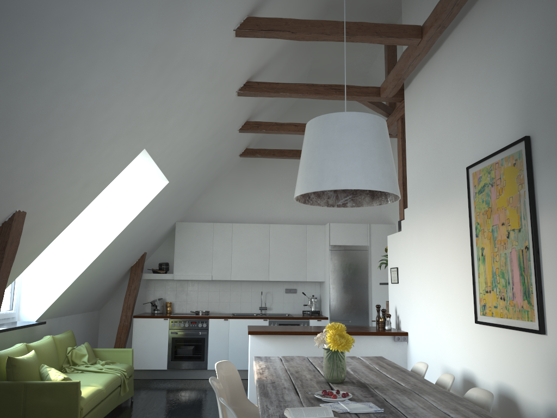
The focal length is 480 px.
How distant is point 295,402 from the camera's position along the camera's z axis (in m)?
2.51

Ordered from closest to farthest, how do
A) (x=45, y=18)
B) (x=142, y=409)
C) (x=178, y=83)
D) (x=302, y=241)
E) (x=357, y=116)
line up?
(x=45, y=18) < (x=357, y=116) < (x=178, y=83) < (x=142, y=409) < (x=302, y=241)

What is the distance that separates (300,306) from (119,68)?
5802 millimetres

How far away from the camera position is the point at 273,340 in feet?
16.4

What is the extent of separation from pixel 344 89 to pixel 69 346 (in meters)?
4.22

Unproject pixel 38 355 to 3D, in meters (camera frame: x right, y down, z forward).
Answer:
(-2.29, 1.39, 4.60)

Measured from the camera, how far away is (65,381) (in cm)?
385

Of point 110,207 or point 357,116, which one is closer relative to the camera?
point 357,116

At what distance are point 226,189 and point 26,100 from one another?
5806mm

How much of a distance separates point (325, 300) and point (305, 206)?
1.65m

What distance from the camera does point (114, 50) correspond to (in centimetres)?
284

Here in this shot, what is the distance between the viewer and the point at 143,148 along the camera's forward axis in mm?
4329

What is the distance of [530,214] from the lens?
2.88m

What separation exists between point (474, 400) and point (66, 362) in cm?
427

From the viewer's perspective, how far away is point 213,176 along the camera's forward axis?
751 centimetres

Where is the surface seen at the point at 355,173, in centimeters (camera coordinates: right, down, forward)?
(46, -21, 288)

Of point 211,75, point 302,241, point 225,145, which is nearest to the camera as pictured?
point 211,75

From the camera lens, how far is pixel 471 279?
3.69m

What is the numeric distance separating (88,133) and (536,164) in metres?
2.89

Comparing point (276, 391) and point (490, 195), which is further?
point (490, 195)

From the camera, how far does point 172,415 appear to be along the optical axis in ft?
16.9

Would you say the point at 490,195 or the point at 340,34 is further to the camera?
the point at 340,34

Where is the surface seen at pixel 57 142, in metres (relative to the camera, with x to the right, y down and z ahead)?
(-1.40, -0.42, 3.06)
